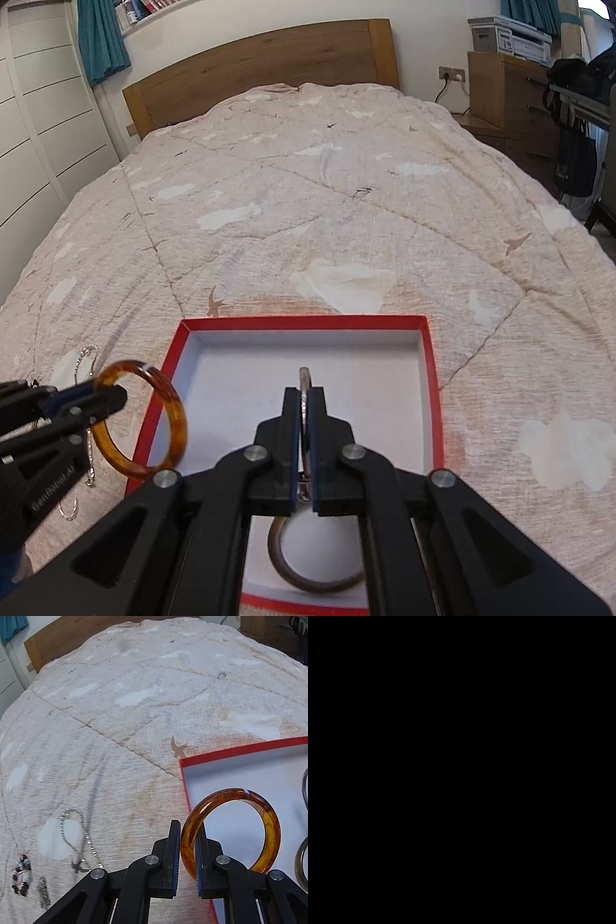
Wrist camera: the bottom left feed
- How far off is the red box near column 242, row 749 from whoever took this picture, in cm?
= 18.8
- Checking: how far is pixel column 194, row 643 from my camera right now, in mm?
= 613
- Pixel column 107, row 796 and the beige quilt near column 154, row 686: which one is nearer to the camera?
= pixel column 107, row 796
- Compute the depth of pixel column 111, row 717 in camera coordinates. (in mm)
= 357
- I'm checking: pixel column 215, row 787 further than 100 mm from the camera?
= Yes
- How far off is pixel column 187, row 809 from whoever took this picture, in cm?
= 19.4
